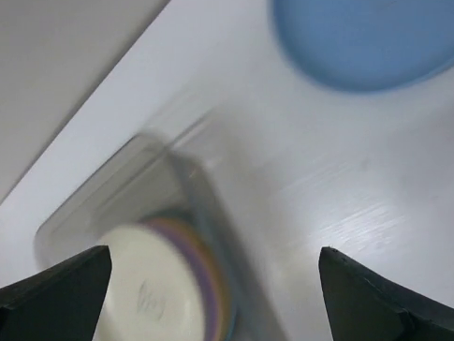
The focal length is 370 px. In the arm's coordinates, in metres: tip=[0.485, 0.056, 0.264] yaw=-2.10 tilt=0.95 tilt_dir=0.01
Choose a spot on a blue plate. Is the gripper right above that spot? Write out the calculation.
Blue plate: at (359, 37)
Going straight down, the gripper lands at: (372, 207)
Gap right in the picture ≈ -0.013 m
Gap up in the picture ≈ 0.152 m
Picture right, in the arm's axes = (cos(yaw), sin(yaw)) = (cos(-2.10), sin(-2.10)) = (-0.505, -0.863)
Picture up, in the arm's axes = (-sin(yaw), cos(yaw)) = (0.863, -0.505)
Move = gap right × picture right + gap up × picture up = -0.013 × (-0.505, -0.863) + 0.152 × (0.863, -0.505) = (0.138, -0.066) m
Goal = tip + move = (0.485, 0.056) + (0.138, -0.066) = (0.623, -0.010) m
Distance to move = √(0.138² + (-0.066)²) = 0.153 m
Lined up (within 0.02 m)? 0.153 ≥ 0.02, so no
